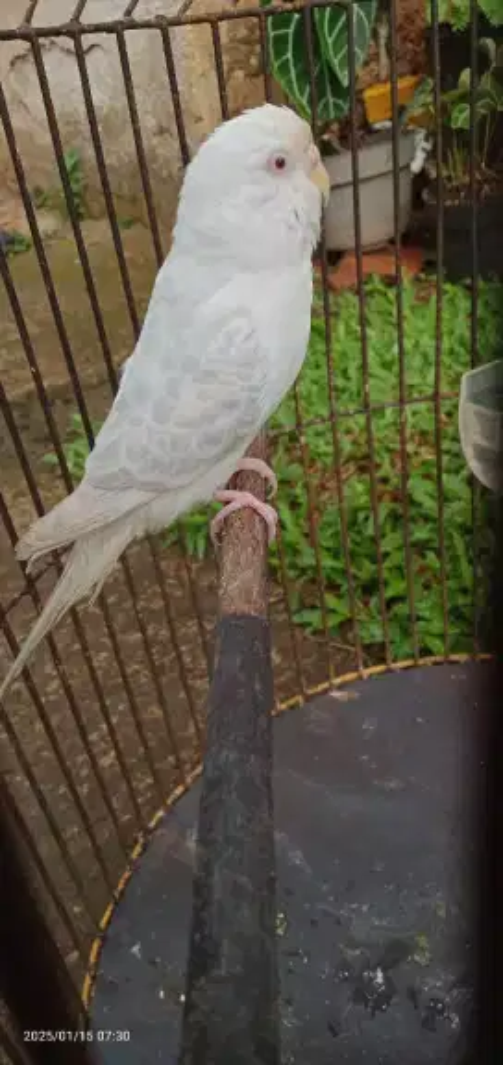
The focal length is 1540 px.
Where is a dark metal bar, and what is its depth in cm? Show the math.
Location: (132, 311)
Edges: (76, 39), (193, 705)
Size in pixels = √((193 − 76)² + (705 − 39)²) = 676 px
Actual size ≈ 25.2 cm
Depth = focal length × actual size / size in pixels = 1540 × 25.2 / 676 = 57.4 cm
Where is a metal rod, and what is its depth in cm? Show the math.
Location: (331, 383)
Edges: (309, 12), (359, 666)
Size in pixels = √((359 − 309)² + (666 − 12)²) = 656 px
Actual size ≈ 28.9 cm
Depth = focal length × actual size / size in pixels = 1540 × 28.9 / 656 = 67.8 cm
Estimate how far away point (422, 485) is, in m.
0.830
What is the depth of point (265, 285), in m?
0.536
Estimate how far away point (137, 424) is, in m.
0.544
